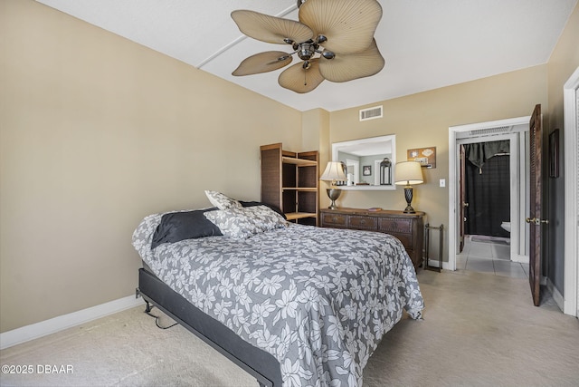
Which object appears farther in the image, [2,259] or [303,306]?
[2,259]

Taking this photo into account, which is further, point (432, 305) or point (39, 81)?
point (432, 305)

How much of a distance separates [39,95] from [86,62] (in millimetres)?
487

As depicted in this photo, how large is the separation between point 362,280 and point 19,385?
7.02ft

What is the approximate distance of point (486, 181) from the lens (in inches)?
248

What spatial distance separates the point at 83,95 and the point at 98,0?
2.52 ft

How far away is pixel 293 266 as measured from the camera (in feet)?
4.92

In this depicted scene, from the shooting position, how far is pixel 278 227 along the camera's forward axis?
9.21 feet

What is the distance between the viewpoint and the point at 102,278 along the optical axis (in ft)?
7.88

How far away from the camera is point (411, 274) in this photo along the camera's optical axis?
2.25 metres

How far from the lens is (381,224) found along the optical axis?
375 centimetres

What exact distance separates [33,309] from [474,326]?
3.56 m

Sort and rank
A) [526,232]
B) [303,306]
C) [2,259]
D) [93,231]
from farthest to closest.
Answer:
[526,232] > [93,231] > [2,259] > [303,306]

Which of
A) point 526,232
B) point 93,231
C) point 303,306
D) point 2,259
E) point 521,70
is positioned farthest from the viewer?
point 526,232

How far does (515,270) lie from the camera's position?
3.68 metres

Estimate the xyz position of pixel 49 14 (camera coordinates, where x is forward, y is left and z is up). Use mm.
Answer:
(2125, 1968, 1460)

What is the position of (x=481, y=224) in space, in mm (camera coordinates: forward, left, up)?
(6320, -4684, -749)

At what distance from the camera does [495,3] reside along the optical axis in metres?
2.05

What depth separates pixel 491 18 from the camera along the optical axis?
2.24 m

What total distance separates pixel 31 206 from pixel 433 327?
11.1ft

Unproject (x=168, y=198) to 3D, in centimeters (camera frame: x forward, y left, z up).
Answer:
(286, 133, -5)

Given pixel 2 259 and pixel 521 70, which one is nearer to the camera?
pixel 2 259

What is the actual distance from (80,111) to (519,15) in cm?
387
